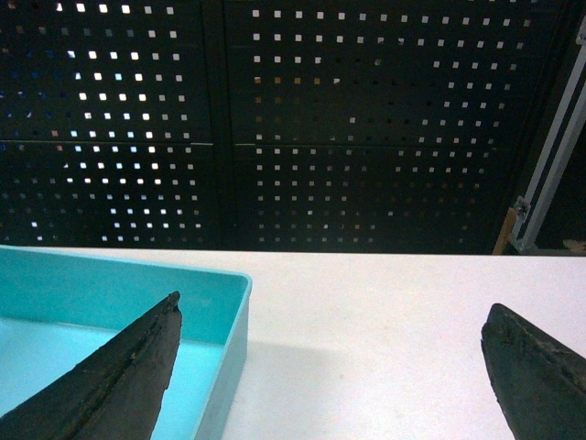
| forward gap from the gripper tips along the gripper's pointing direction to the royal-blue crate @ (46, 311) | 227 mm |
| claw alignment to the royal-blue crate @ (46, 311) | left 298 mm / down 218 mm |
